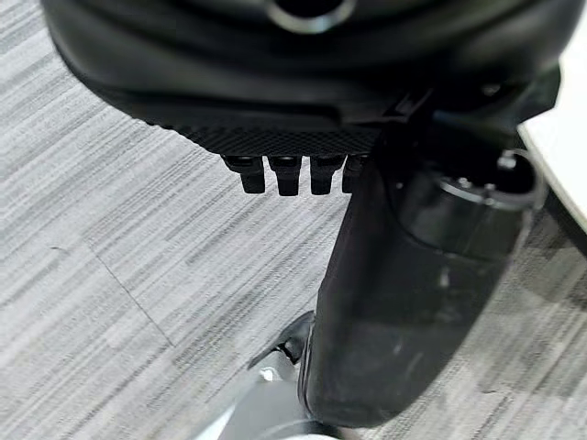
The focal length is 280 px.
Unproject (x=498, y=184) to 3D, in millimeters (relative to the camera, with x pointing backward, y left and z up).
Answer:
(-50, -34, 8)

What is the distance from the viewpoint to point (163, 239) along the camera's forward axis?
594 mm

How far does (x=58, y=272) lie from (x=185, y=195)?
296 mm

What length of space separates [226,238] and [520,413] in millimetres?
697

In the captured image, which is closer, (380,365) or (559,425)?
(380,365)

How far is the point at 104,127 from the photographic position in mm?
644

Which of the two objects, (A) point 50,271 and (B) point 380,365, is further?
(A) point 50,271

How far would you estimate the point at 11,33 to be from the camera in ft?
2.269

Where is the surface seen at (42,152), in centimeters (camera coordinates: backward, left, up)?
(-62.4, 59.5, 17.3)

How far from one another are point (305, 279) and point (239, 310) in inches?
5.86

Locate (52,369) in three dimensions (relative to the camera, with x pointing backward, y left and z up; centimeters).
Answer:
(-53.4, 49.3, -27.1)

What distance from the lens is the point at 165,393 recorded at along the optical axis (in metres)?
0.533

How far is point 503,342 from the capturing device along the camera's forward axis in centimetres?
58.5

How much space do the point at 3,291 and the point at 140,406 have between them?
0.370 metres

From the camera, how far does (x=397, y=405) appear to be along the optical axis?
0.258 ft

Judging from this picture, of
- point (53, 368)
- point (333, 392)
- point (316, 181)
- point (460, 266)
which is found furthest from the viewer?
point (53, 368)

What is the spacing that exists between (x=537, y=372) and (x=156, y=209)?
874 millimetres

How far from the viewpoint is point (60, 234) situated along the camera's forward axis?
0.588 metres

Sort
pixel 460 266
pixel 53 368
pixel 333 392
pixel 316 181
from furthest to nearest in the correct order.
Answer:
1. pixel 53 368
2. pixel 316 181
3. pixel 333 392
4. pixel 460 266

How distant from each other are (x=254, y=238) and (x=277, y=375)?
33.5 cm

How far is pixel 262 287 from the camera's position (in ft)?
1.907

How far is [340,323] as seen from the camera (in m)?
0.068

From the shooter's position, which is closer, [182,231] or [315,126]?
[315,126]
